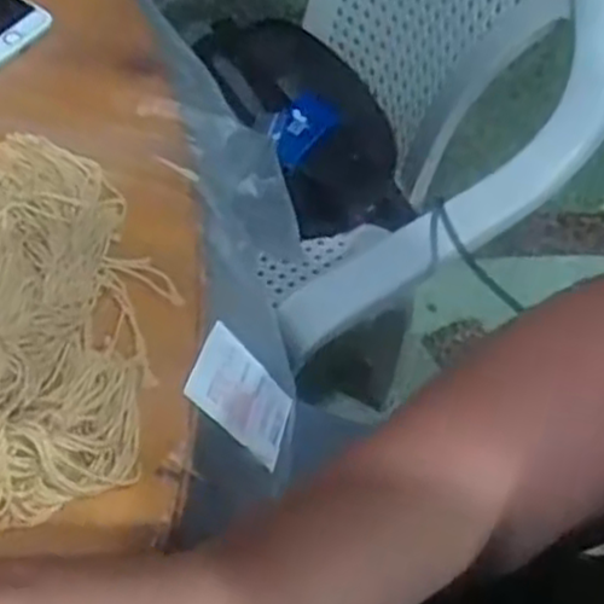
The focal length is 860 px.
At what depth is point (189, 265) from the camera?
45.9 cm

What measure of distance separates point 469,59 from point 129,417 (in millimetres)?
576

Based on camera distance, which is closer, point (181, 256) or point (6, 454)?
point (6, 454)

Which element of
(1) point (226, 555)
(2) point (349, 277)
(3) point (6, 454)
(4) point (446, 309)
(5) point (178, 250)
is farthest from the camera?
(4) point (446, 309)

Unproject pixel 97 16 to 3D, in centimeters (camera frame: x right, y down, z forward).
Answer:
(-13.1, -18.3, 54.4)

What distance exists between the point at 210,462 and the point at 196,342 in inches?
2.45

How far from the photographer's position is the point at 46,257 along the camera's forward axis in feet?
1.40

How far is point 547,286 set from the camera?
144.8 centimetres

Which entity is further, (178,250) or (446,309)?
(446,309)

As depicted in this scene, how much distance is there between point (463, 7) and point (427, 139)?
0.14m

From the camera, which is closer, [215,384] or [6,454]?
[6,454]

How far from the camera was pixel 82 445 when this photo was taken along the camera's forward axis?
1.250 ft

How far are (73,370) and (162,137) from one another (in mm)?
154

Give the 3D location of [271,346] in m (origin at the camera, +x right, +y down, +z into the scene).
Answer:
(-0.018, 0.025, 0.487)

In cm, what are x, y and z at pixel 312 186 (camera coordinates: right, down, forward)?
(1.1, -12.6, 95.1)

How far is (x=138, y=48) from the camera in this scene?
527 millimetres

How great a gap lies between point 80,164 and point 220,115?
0.316 ft

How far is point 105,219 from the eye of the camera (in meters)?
0.46

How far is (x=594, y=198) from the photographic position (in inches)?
61.03

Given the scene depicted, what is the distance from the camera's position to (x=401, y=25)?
897 mm

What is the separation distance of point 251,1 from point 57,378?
1364 millimetres

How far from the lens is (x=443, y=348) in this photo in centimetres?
133.2

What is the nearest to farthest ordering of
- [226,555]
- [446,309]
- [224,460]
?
[226,555] < [224,460] < [446,309]
